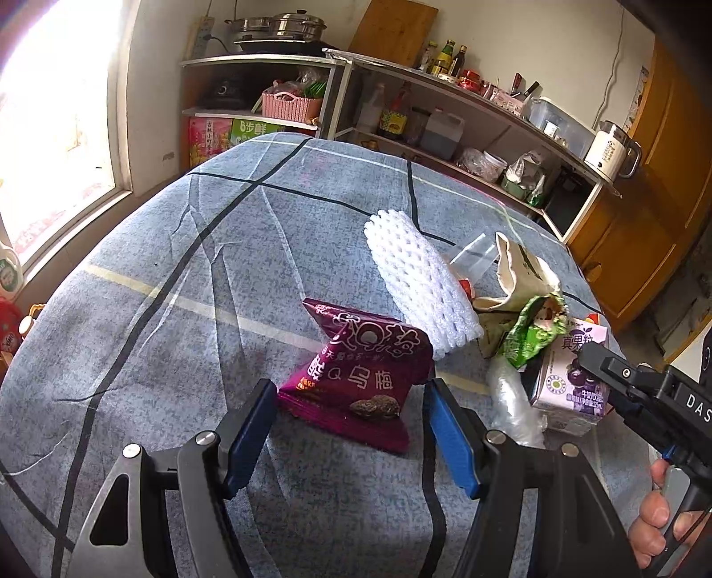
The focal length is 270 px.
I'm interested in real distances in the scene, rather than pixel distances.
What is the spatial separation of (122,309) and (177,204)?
0.12m

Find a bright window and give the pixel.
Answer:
(48, 124)

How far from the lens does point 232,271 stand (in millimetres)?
157

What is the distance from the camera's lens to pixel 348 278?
0.593ft

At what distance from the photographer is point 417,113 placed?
36.68 inches

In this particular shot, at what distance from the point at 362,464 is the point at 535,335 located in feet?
0.42

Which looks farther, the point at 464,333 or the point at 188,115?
the point at 188,115

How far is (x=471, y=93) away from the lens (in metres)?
0.58

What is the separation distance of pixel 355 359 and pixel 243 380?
0.06 m

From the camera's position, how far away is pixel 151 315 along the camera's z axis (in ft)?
0.40

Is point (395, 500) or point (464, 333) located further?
point (464, 333)

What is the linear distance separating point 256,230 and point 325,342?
10.4cm

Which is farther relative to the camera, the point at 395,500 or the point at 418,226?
the point at 418,226

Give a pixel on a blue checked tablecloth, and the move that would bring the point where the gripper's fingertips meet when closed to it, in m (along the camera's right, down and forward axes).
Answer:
(187, 276), offset (-0.102, -0.056, 0.015)

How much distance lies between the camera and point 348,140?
1085 millimetres

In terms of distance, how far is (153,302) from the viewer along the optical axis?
0.420 feet

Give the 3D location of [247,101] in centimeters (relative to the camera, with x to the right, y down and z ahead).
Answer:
(-43.4, -86.7, 81.7)

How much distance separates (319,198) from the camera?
0.801 feet

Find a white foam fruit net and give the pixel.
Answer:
[418, 284]

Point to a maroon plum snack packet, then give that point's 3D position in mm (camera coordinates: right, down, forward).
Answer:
(356, 378), at (1, 27, 109)

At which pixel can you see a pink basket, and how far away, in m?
(292, 104), 0.738 m

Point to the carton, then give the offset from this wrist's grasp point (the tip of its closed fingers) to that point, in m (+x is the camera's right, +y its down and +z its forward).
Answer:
[574, 378], offset (0.141, 0.008, -0.003)

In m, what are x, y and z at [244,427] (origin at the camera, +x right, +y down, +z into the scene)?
(-0.035, 0.038, 0.078)
